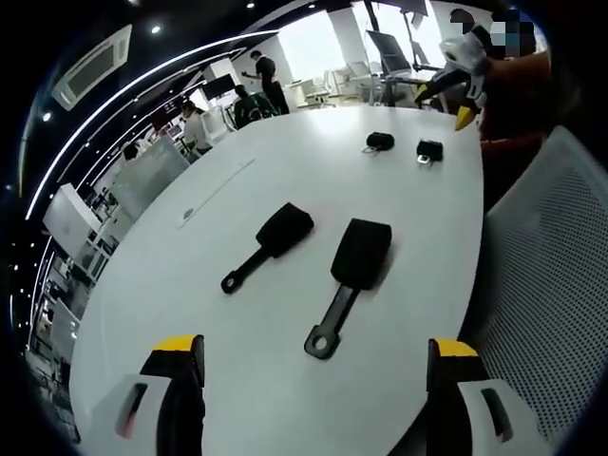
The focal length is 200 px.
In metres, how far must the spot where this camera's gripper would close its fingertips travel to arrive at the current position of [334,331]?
0.08

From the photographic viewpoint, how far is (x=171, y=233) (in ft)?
1.46

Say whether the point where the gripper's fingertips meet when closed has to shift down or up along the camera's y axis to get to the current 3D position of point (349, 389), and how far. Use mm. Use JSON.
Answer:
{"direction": "down", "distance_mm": 77}

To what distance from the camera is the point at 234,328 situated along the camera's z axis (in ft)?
0.73

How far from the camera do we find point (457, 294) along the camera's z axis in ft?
0.54

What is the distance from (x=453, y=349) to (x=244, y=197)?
0.43m

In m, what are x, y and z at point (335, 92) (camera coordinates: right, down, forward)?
(0.440, -2.941, 3.174)

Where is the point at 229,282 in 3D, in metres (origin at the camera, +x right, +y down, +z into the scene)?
(-0.119, 0.058, 0.263)

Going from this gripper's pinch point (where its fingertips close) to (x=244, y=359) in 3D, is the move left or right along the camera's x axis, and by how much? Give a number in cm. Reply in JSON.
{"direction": "left", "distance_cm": 8.3}

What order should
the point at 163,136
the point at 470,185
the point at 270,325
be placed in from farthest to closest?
the point at 163,136, the point at 470,185, the point at 270,325

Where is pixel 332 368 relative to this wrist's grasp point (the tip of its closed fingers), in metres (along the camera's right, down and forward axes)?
(0.015, 0.063, 0.049)

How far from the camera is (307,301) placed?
219 mm

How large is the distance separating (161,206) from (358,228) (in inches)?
31.58

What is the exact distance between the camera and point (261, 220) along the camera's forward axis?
1.103ft

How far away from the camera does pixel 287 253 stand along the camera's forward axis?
0.893ft

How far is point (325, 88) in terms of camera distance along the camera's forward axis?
3.20 metres

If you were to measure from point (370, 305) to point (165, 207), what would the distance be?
764mm

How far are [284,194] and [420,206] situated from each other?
0.24m

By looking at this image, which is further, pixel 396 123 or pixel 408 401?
pixel 396 123

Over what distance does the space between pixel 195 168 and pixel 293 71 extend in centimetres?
413.0

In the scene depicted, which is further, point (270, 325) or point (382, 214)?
point (382, 214)

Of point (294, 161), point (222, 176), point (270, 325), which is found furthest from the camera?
point (222, 176)

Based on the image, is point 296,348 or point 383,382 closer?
point 383,382

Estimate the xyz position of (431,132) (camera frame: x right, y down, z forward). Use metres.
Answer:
(0.283, -0.261, 0.370)

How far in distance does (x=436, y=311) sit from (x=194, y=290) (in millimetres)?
343

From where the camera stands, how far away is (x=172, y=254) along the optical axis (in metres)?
0.38

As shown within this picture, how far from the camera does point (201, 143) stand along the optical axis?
6.227 feet
